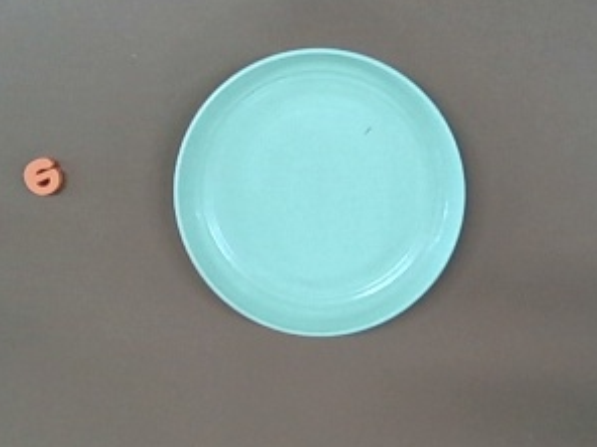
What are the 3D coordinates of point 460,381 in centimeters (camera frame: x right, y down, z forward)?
(12.2, 11.9, 57.7)

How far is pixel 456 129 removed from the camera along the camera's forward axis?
54.4 centimetres

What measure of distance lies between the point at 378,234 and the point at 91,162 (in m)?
0.211

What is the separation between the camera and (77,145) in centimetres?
56.6

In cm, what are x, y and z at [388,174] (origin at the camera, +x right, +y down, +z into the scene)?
(6.3, -3.4, 54.8)

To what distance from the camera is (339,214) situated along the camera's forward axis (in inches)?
21.92

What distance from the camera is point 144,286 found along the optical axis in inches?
22.91

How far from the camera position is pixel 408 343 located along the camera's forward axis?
0.574m

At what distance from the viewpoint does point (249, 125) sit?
0.546 meters

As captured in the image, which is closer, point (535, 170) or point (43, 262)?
point (535, 170)

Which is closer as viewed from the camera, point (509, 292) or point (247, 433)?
point (509, 292)

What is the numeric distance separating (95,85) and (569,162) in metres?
0.336

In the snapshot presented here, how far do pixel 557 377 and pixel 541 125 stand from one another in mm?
187

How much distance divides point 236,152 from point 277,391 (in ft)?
0.604

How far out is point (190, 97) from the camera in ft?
1.814

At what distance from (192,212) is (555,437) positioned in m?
0.320

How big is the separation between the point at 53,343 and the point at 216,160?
0.634 ft

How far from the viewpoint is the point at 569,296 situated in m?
0.559

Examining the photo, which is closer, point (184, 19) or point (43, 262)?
point (184, 19)

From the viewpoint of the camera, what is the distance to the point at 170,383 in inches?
23.42

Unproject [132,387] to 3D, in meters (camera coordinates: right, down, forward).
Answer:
(-0.127, 0.127, 0.598)
